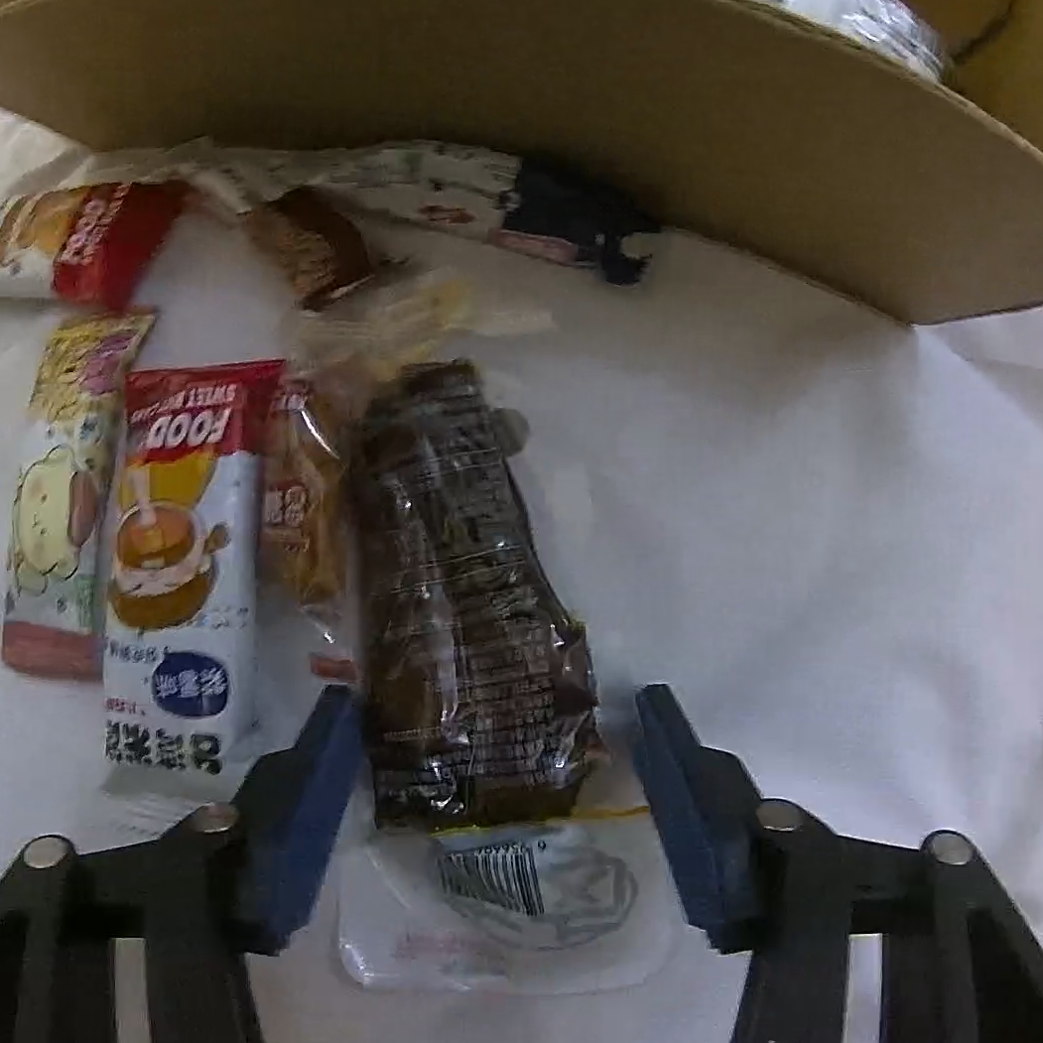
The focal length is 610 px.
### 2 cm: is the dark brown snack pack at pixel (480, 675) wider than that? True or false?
True

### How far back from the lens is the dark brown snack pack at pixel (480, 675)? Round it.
I'd say 11 cm.

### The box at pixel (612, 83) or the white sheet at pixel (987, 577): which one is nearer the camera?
I'd say the box.

